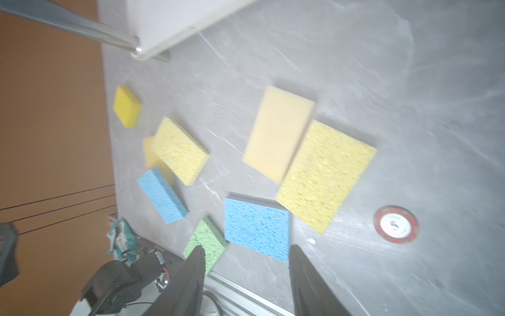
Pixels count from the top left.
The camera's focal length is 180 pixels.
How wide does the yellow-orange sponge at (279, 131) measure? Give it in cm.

roughly 7.3 cm

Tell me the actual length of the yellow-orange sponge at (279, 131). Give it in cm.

11.3 cm, roughly.

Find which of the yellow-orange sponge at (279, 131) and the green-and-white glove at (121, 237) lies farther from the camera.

The green-and-white glove is further.

